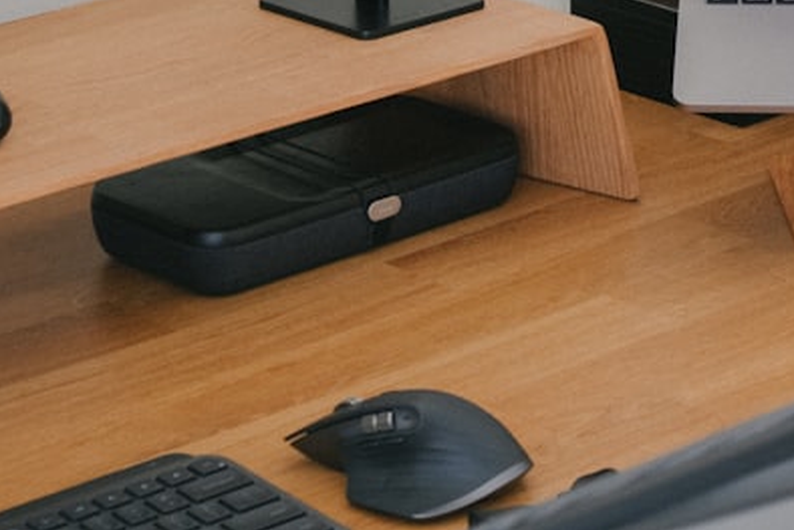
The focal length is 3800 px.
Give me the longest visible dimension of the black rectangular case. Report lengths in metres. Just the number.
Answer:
0.23
